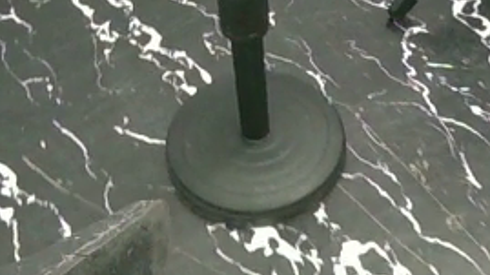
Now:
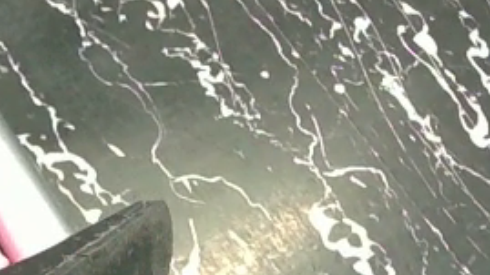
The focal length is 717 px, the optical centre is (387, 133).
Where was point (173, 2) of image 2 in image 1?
out of view
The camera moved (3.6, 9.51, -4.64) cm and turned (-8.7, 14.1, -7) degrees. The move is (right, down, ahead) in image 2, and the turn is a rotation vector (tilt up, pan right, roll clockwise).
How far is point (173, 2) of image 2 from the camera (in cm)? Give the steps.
Match in image 1: out of view, so can't triangulate
Depth by eye ≈ 44.7 cm
